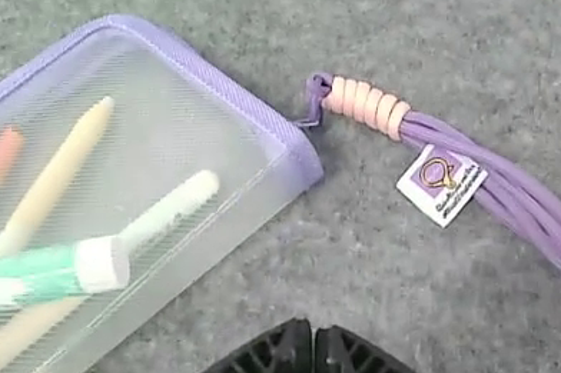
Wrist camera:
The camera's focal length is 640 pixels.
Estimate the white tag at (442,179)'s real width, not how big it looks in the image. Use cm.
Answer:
2.9
